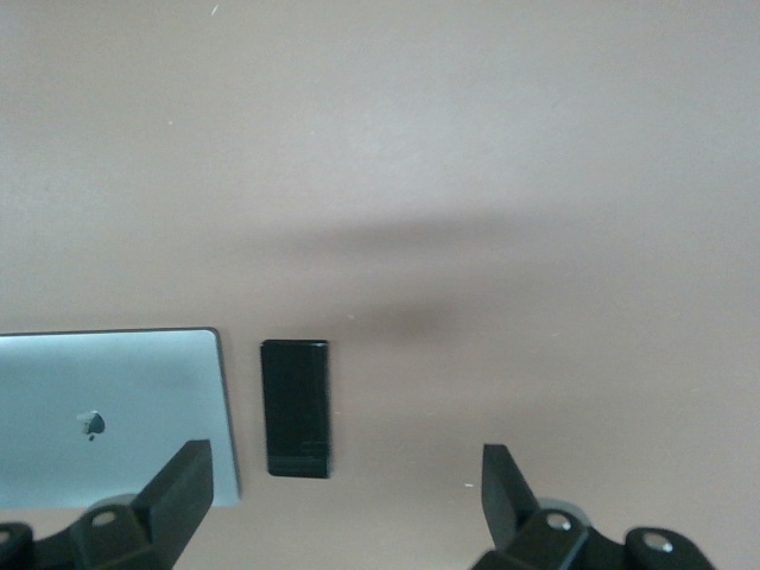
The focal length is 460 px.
**Question:** If someone named the wrong side of the laptop for the phone from the camera's view, which side would the error say: right or left?
**Answer:** left

**Question:** Would sliding the phone a little rightward in the image bring it nearer to the laptop?
**Answer:** no

